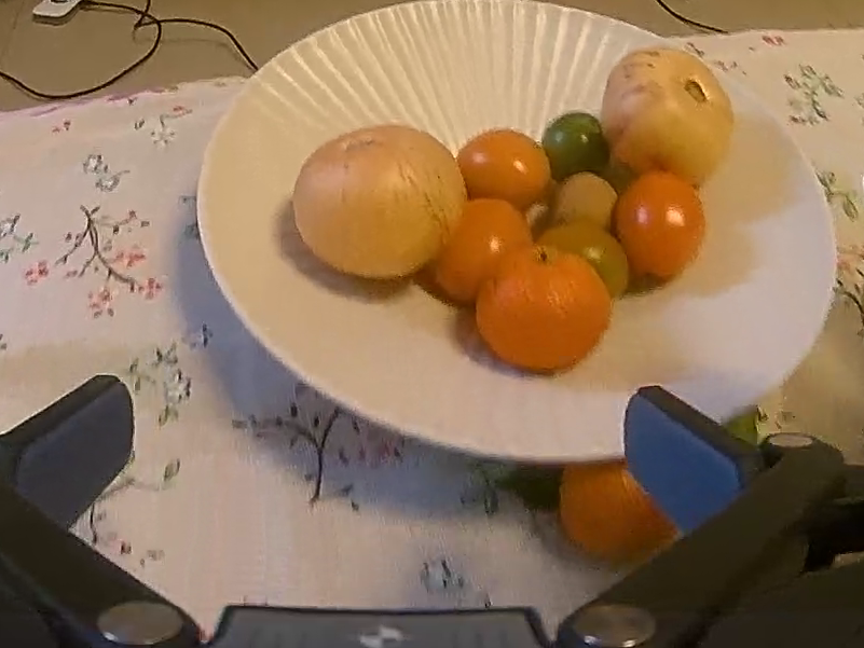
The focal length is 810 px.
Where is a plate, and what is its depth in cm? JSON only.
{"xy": [454, 68], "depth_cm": 31.7}
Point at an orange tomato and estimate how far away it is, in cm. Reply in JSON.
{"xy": [658, 219], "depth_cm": 24.4}
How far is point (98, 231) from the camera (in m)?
0.285
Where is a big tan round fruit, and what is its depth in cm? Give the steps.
Location: (376, 200)
Edge pixels: (305, 164), (449, 236)
Size in pixels = √((449 − 305)² + (236 − 164)²) = 161 px
Actual size ≈ 4.7 cm
Depth = focal length × actual size / size in pixels = 810 × 4.7 / 161 = 23.6 cm
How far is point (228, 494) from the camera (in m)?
0.218
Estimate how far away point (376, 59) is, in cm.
31.1
